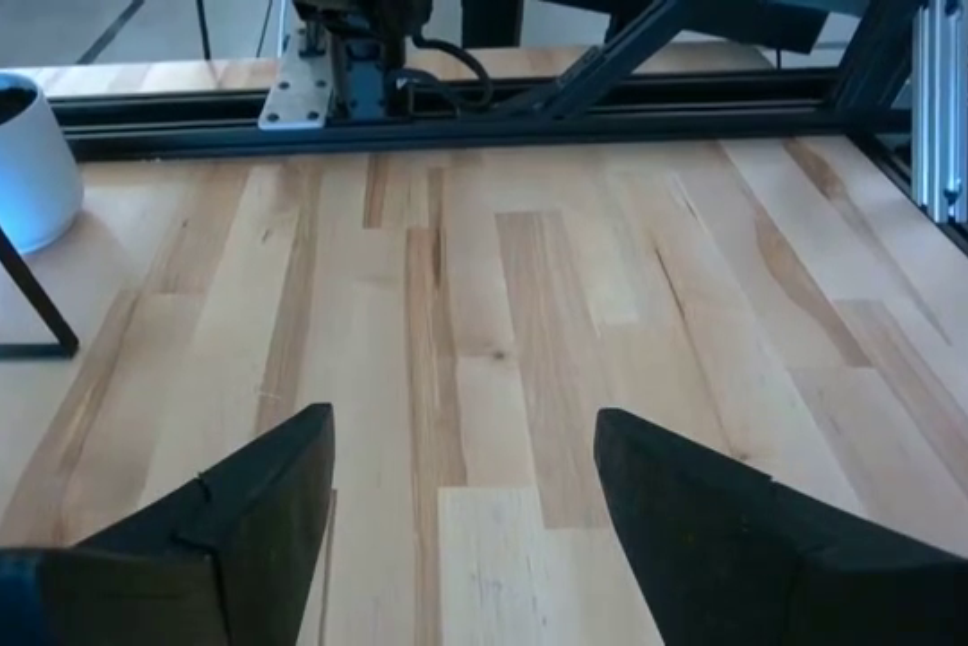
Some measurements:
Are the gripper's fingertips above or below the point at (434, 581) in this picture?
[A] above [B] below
[A]
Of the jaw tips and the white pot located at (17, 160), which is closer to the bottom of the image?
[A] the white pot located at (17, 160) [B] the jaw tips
[B]
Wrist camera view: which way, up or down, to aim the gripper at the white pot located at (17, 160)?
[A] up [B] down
[A]
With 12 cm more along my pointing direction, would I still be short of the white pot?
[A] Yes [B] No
[A]
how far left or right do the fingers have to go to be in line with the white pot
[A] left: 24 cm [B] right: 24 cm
[A]
